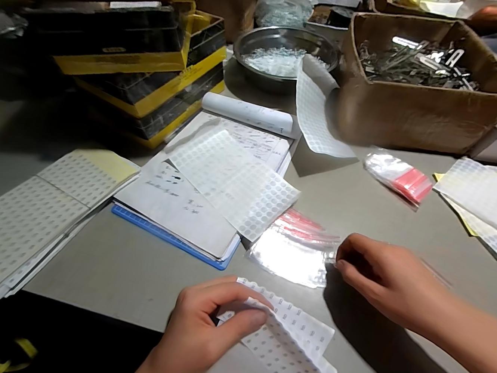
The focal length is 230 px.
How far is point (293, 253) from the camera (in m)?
0.333
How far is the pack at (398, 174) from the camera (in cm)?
41.9
